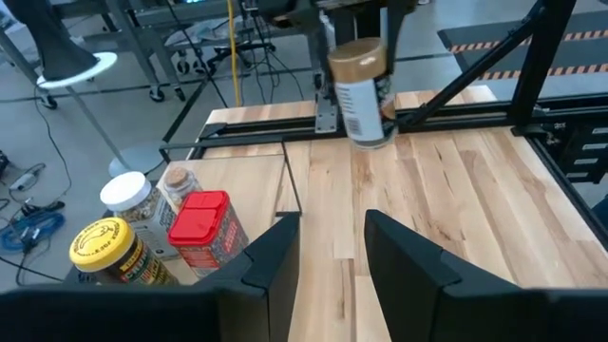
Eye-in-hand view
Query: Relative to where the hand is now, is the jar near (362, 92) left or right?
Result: right
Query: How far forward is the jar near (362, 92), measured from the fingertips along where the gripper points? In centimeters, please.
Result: 22.6
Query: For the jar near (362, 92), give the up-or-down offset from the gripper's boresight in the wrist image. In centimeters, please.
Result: up: 2.7
